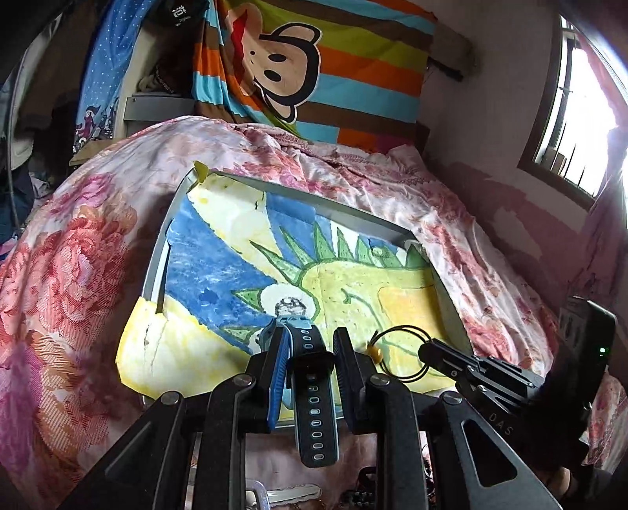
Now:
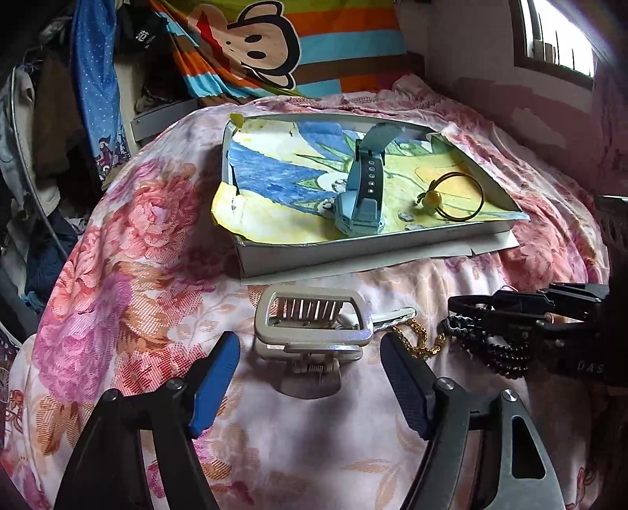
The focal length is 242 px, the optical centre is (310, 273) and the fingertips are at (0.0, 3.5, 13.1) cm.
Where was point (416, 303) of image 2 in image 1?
[323, 480]
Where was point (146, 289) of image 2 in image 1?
[55, 387]
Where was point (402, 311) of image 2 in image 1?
[306, 489]
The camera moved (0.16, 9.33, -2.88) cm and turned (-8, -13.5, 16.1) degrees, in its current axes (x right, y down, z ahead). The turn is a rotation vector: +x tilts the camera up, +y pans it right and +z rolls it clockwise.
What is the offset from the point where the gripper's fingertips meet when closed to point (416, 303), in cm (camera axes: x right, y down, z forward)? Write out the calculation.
Same point in image 1: (323, 480)
Lens distortion: too large to triangulate
Depth ≈ 16.2 cm
Right of the camera ≈ 7.7 cm
Down from the camera ≈ 2.2 cm
Offset = (right, down, depth) - fingertips = (7.7, 2.2, 16.2) - (0.0, 3.5, 13.1) = (7.7, -1.3, 3.1) cm
Between the fingers? no
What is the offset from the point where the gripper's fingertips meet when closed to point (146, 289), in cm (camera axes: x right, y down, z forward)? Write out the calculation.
Same point in image 1: (55, 387)
Lens distortion: too large to triangulate
Depth ≈ 15.4 cm
Right of the camera ≈ -12.5 cm
Down from the camera ≈ 1.2 cm
Offset = (right, down, depth) - fingertips = (-12.5, 1.2, 15.4) - (0.0, 3.5, 13.1) = (-12.5, -2.3, 2.3) cm
Between the fingers? no
